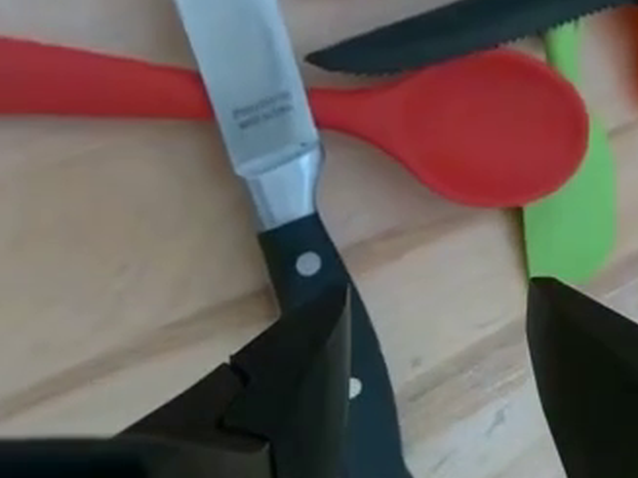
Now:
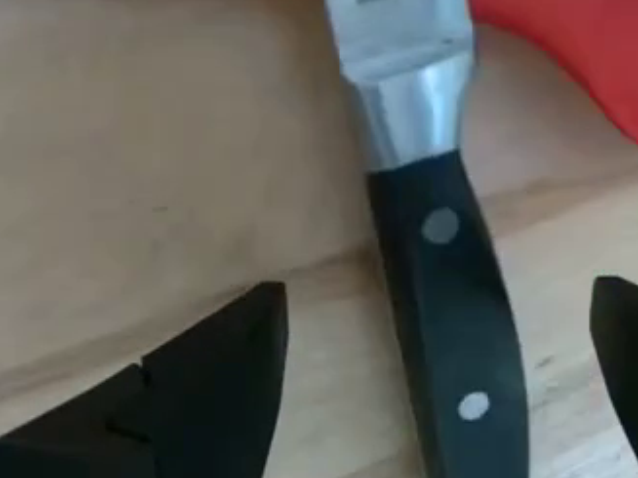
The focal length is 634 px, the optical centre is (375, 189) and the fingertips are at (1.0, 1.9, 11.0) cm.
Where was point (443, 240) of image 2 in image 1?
[311, 273]
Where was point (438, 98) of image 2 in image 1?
[299, 181]
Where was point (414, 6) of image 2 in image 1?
[277, 125]
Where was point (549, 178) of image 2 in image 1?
[397, 226]
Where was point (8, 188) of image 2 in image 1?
[15, 262]
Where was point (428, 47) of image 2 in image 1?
[289, 150]
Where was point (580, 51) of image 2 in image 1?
[395, 142]
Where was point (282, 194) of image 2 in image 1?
[202, 252]
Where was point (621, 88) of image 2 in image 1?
[429, 162]
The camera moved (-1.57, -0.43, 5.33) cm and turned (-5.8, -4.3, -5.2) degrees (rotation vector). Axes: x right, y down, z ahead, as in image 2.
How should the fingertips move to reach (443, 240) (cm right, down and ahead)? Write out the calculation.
In image 1: (311, 273)
Lens distortion: small
Corrected for the turn = (311, 273) rotated by (5.8, 4.3, 5.2) degrees = (355, 204)
Shift in x = 355 − 443 = -88 px
Pixels from centre = 355 − 375 = -20 px
Depth = (focal length × move right − pixels from centre × move ahead) / shift = (634 × (-1.57) − (-20) × 5.33) / (-88) = (-995.38 − (-106.6)) / (-88) = -888.78 / (-88) = 10.1 cm
Right of the camera = (x − centre x) × depth / focal length = (443 − 375) × 10.1 / 634 = 1.1 cm
Down from the camera = (y − centre y) × depth / focal length = (240 − 189) × 10.1 / 634 = 0.8 cm
Offset = (right, down, depth) − fingertips = (1.1, 0.8, 10.1) − (1.0, 1.9, 11.0) = (0.1, -1.1, -0.9) cm
Between the fingers? maybe
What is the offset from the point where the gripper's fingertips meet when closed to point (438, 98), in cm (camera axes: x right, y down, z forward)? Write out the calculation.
In image 1: (299, 181)
Lens distortion: small
Corrected for the turn = (299, 181) rotated by (5.8, 4.3, 5.2) degrees = (350, 112)
Shift in x = 350 − 438 = -88 px
Pixels from centre = 350 − 375 = -25 px
Depth = (focal length × move right − pixels from centre × move ahead) / shift = (634 × (-1.57) − (-25) × 5.33) / (-88) = (-995.38 − (-133.25)) / (-88) = -862.13 / (-88) = 9.8 cm
Right of the camera = (x − centre x) × depth / focal length = (438 − 375) × 9.8 / 634 = 1.0 cm
Down from the camera = (y − centre y) × depth / focal length = (98 − 189) × 9.8 / 634 = -1.4 cm
Offset = (right, down, depth) − fingertips = (1.0, -1.4, 9.8) − (1.0, 1.9, 11.0) = (0.0, -3.3, -1.2) cm
Between the fingers? no
